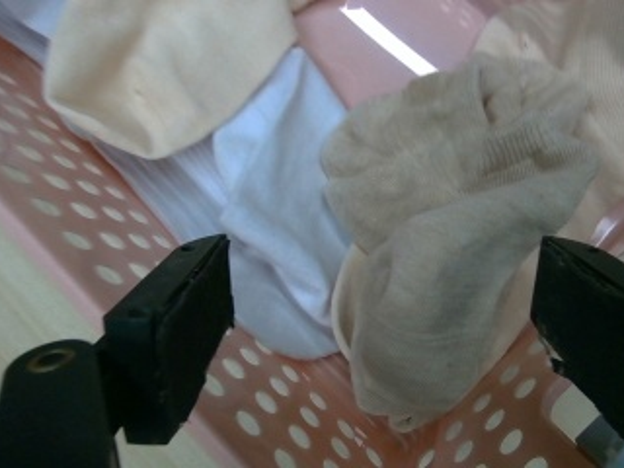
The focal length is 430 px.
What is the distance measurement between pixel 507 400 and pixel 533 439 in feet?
0.079

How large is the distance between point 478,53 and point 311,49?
74 millimetres

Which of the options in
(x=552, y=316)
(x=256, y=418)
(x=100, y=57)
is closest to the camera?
(x=552, y=316)

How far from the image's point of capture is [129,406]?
7.1cm

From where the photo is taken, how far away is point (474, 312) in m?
0.130

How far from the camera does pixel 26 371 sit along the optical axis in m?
0.064

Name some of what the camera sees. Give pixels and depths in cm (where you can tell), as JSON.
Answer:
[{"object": "white sock", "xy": [268, 184], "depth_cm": 16.1}, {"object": "peach sock", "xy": [162, 63], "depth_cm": 18.2}, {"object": "bunched beige sock", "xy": [457, 242]}]

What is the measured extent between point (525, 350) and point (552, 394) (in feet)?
0.107

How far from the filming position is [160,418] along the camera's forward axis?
0.071 metres

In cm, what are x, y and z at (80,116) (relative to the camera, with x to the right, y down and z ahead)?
(-8.5, -4.4, 16.3)

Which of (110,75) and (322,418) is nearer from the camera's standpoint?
(322,418)

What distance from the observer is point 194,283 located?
81 mm

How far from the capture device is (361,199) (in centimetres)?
16.5

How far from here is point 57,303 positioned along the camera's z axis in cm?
21.0

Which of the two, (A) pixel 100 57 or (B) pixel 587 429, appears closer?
(B) pixel 587 429

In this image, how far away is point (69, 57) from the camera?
169 millimetres

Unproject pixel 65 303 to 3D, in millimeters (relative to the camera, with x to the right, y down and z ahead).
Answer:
(-116, 33, 209)

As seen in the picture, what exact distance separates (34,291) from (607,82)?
0.877ft
